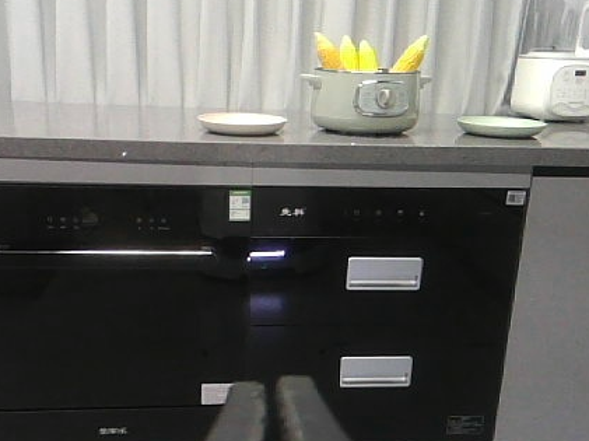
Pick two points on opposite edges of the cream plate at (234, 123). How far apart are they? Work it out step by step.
Actual size ≈ 17.5 cm
Edge pixels: (202, 123), (284, 123)
Size in pixels = 284 - 202 = 82 px
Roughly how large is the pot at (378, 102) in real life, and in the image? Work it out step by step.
Actual size ≈ 22.6 cm
Edge pixels: (313, 99), (417, 104)
Size in pixels = sqrt((417 - 313)^2 + (104 - 99)^2) = 104 px
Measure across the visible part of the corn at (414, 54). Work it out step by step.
Actual size ≈ 9.5 cm
Edge pixels: (401, 72), (428, 38)
Size in pixels = sqrt((428 - 401)^2 + (72 - 38)^2) = 43 px
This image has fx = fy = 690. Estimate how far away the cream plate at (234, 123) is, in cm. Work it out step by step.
Depth = focal length * actual size / size in pixels = 690 * 17.5 / 82 = 147.3 cm
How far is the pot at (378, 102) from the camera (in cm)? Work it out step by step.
Depth = focal length * actual size / size in pixels = 690 * 22.6 / 104 = 149.9 cm
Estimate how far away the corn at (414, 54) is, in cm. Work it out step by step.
Depth = focal length * actual size / size in pixels = 690 * 9.5 / 43 = 152.4 cm
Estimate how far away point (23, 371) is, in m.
1.457
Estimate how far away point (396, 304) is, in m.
1.511
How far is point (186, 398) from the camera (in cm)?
152.5
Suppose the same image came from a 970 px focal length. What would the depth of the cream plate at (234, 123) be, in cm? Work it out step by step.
Depth = focal length * actual size / size in pixels = 970 * 17.5 / 82 = 207.0 cm
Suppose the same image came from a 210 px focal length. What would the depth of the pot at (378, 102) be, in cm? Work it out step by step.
Depth = focal length * actual size / size in pixels = 210 * 22.6 / 104 = 45.6 cm
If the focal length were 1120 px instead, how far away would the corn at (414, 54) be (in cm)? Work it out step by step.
Depth = focal length * actual size / size in pixels = 1120 * 9.5 / 43 = 247.4 cm
